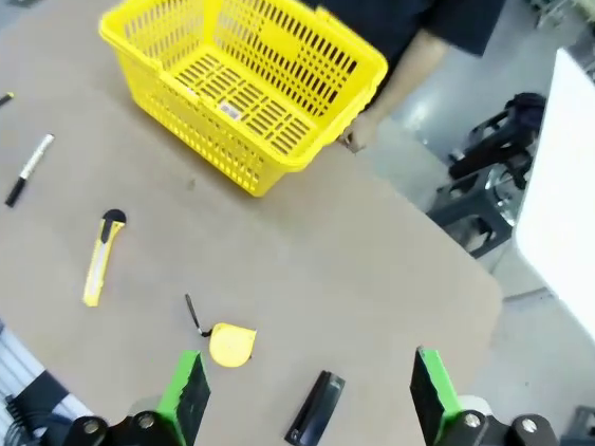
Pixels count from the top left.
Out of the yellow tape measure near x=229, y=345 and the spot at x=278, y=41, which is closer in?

Looks like the yellow tape measure near x=229, y=345.

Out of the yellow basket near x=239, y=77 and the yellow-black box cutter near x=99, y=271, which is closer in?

Looks like the yellow-black box cutter.

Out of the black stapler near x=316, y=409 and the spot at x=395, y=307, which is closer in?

Looks like the black stapler near x=316, y=409.

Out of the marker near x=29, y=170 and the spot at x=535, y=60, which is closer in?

Looks like the marker near x=29, y=170.

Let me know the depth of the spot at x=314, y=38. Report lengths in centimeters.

Estimated at 55.2 centimeters.

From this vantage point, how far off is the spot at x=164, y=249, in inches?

The camera is 21.1 inches from the spot at x=164, y=249.

